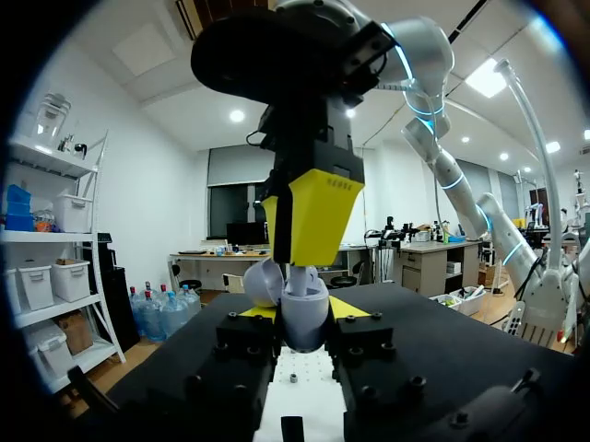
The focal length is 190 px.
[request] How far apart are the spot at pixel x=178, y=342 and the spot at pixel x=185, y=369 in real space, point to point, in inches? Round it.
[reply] 4in
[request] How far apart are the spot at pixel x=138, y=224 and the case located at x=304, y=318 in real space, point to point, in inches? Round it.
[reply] 93in
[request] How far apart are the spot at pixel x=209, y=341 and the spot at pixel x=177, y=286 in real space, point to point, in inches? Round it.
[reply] 90in
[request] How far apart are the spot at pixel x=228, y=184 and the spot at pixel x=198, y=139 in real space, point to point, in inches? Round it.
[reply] 36in
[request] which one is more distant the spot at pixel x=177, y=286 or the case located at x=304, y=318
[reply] the spot at pixel x=177, y=286
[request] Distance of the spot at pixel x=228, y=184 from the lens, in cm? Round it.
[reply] 294cm
